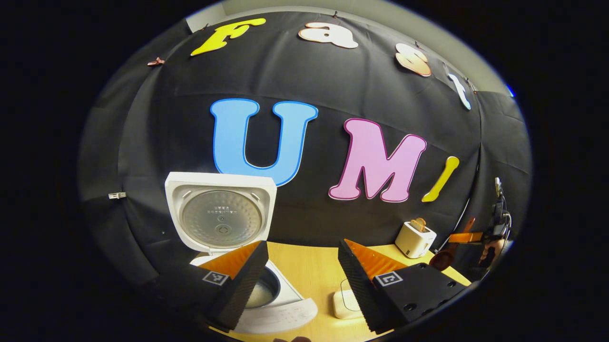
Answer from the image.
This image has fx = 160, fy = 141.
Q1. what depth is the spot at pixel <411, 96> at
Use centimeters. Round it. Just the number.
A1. 41

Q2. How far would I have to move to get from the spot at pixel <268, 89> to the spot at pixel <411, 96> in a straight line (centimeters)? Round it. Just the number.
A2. 53

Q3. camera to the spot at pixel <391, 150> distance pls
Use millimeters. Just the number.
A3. 472

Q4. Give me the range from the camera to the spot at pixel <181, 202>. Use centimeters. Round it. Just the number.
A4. 24

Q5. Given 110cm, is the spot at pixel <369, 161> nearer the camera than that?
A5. yes

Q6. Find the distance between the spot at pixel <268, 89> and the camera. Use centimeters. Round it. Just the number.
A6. 40

